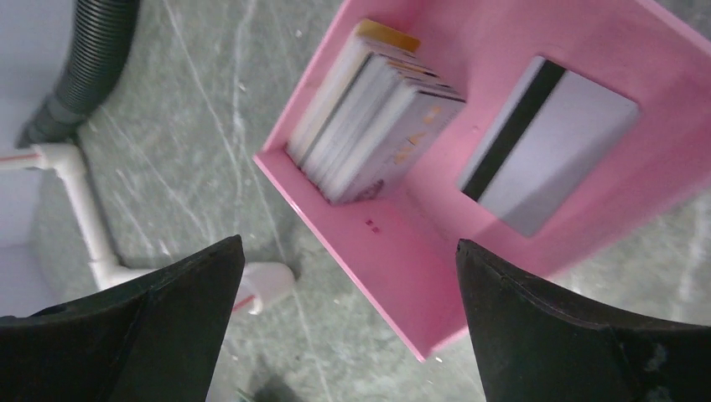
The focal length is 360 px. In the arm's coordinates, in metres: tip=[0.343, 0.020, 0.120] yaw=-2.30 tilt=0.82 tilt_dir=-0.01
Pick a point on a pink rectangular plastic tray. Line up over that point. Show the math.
Pink rectangular plastic tray: at (615, 39)
Going straight down, the gripper lands at: (452, 189)
Error right in the image: about 0.074 m
Error up in the image: about 0.085 m
Image right, in the arm's axes = (cos(yaw), sin(yaw)) = (cos(-2.30), sin(-2.30)) = (-0.666, -0.746)
Image up, in the arm's axes = (-sin(yaw), cos(yaw)) = (0.746, -0.666)
Move = error right * image right + error up * image up = 0.074 * (-0.666, -0.746) + 0.085 * (0.746, -0.666) = (0.014, -0.112) m
New position = tip + move = (0.343, 0.020) + (0.014, -0.112) = (0.357, -0.092) m
Length of the move = sqrt(0.014^2 + (-0.112)^2) = 0.113 m
Already lined up (within 0.02 m)? 0.113 >= 0.02, so no
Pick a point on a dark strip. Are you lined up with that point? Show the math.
Dark strip: at (552, 71)
Going straight down, the gripper lands at: (452, 189)
Error right in the image: about 0.049 m
Error up in the image: about 0.071 m
Image right, in the arm's axes = (cos(yaw), sin(yaw)) = (cos(-2.30), sin(-2.30)) = (-0.666, -0.746)
Image up, in the arm's axes = (-sin(yaw), cos(yaw)) = (0.746, -0.666)
Move = error right * image right + error up * image up = 0.049 * (-0.666, -0.746) + 0.071 * (0.746, -0.666) = (0.020, -0.084) m
New position = tip + move = (0.343, 0.020) + (0.020, -0.084) = (0.363, -0.064) m
Length of the move = sqrt(0.020^2 + (-0.084)^2) = 0.086 m
Lined up (within 0.02 m)? 0.086 >= 0.02, so no
